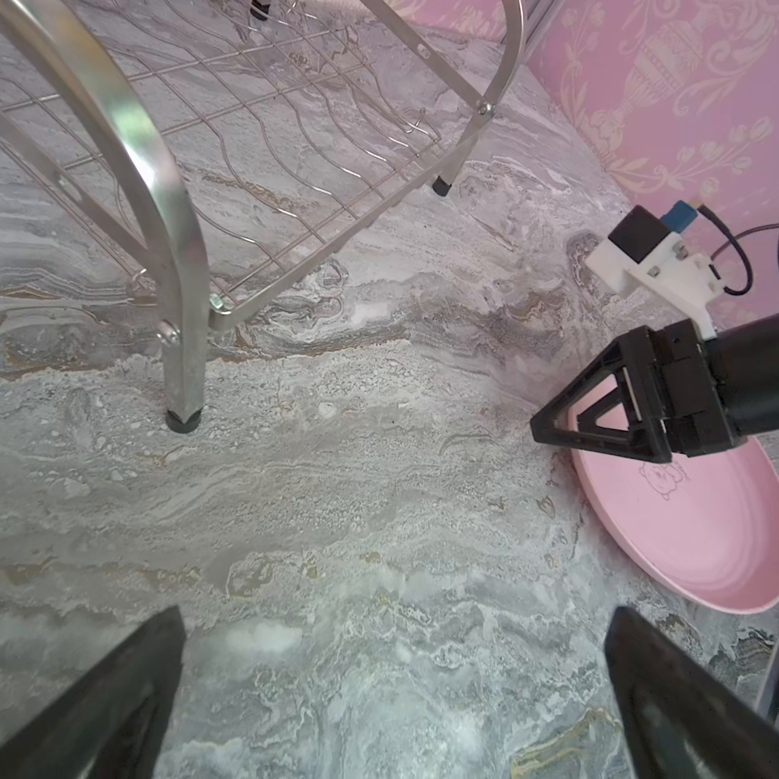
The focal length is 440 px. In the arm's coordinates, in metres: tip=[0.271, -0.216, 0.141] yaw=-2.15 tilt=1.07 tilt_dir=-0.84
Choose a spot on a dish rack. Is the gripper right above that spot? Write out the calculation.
Dish rack: pixel (107, 95)
Going straight down, the gripper lands at: (261, 651)
Gap right in the picture ≈ -0.083 m
Gap up in the picture ≈ 0.105 m
Picture right, in the arm's axes = (cos(yaw), sin(yaw)) = (cos(-2.15), sin(-2.15)) = (-0.547, -0.837)
Picture up, in the arm's axes = (-sin(yaw), cos(yaw)) = (0.837, -0.547)
Move = gap right × picture right + gap up × picture up = -0.083 × (-0.547, -0.837) + 0.105 × (0.837, -0.547) = (0.133, 0.012) m
New position = tip + move = (0.271, -0.216) + (0.133, 0.012) = (0.404, -0.204) m
Distance to move = √(0.133² + 0.012²) = 0.134 m
Lined up (within 0.02 m)? 0.134 ≥ 0.02, so no
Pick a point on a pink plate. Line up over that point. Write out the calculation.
Pink plate: pixel (700, 517)
Going straight down, the gripper lands at: (261, 651)
Gap right in the picture ≈ 0.341 m
Gap up in the picture ≈ 0.090 m
Picture right, in the arm's axes = (cos(yaw), sin(yaw)) = (cos(-2.15), sin(-2.15)) = (-0.547, -0.837)
Picture up, in the arm's axes = (-sin(yaw), cos(yaw)) = (0.837, -0.547)
Move = gap right × picture right + gap up × picture up = 0.341 × (-0.547, -0.837) + 0.090 × (0.837, -0.547) = (-0.111, -0.335) m
New position = tip + move = (0.271, -0.216) + (-0.111, -0.335) = (0.160, -0.551) m
Distance to move = √((-0.111)² + (-0.335)²) = 0.353 m
Lined up before moving (within 0.02 m)? 0.353 ≥ 0.02, so no
